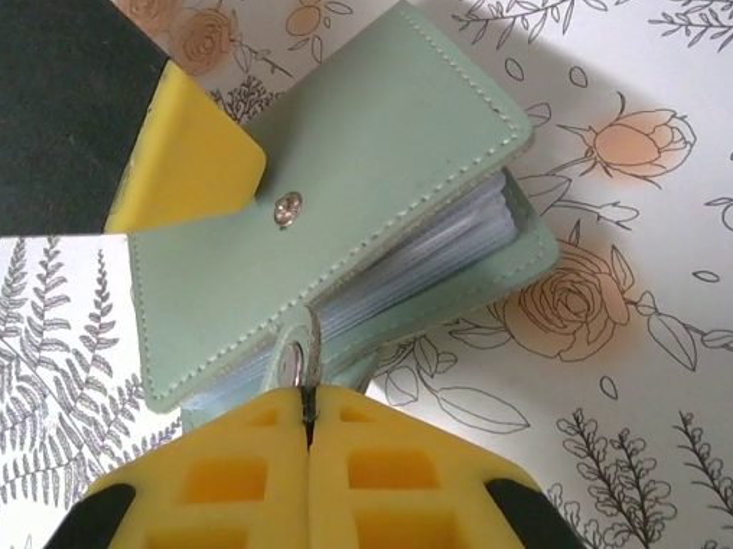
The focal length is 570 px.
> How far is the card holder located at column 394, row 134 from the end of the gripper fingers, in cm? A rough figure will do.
6 cm.
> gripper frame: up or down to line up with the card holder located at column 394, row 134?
Up.
